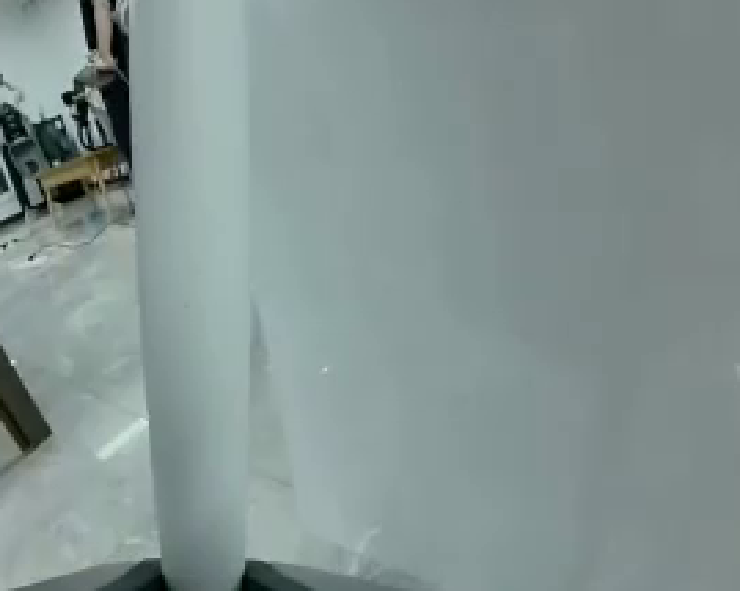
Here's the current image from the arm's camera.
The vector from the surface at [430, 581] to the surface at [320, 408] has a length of 8.5 inches.
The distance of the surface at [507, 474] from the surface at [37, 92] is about 218.3 inches.
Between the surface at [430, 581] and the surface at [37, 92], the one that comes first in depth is the surface at [430, 581].
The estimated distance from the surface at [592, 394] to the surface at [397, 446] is 6.0 inches.
